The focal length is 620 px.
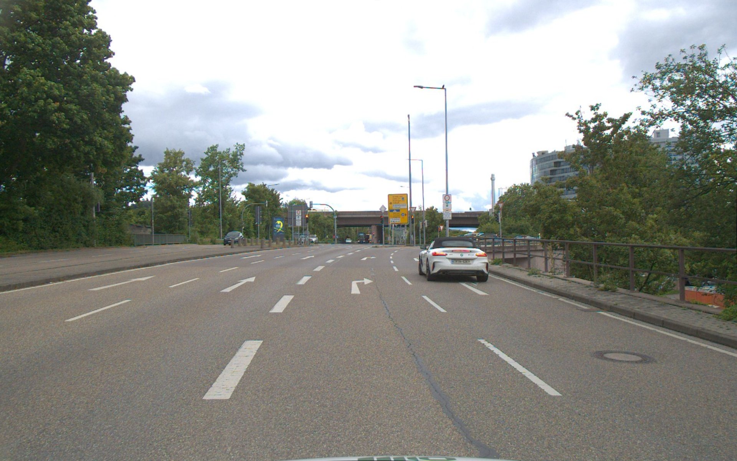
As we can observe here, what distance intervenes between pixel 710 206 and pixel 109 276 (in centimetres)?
1692

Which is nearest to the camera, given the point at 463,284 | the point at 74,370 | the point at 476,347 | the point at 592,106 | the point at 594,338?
the point at 74,370

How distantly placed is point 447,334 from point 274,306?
462 centimetres

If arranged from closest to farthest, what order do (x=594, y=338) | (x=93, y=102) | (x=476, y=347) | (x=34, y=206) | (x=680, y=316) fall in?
(x=476, y=347), (x=594, y=338), (x=680, y=316), (x=93, y=102), (x=34, y=206)

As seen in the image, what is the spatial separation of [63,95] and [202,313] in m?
25.3

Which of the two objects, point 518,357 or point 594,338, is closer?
point 518,357

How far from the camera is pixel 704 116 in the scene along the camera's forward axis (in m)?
12.3

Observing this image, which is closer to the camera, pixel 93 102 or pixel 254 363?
pixel 254 363

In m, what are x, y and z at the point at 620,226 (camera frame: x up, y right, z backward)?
(0.02, 8.46, -21.34)

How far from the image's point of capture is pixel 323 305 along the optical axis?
41.1 feet

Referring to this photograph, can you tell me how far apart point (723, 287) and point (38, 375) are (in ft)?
39.4

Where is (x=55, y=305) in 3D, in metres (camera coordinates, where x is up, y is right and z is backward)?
(-1.46, -6.23, -12.11)

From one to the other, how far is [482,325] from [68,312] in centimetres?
740

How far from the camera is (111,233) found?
47411 mm

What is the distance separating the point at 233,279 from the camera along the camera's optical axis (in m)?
19.2

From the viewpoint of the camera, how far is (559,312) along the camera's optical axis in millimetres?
11926

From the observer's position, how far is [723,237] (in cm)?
1354

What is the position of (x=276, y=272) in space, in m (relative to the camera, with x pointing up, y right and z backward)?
(-1.55, -3.48, -21.87)

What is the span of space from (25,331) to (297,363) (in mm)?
4727

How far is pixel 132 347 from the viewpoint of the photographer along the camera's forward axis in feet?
26.2

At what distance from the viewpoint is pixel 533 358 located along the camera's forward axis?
756cm

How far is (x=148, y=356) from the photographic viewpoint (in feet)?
24.3

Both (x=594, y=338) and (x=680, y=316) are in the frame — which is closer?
(x=594, y=338)
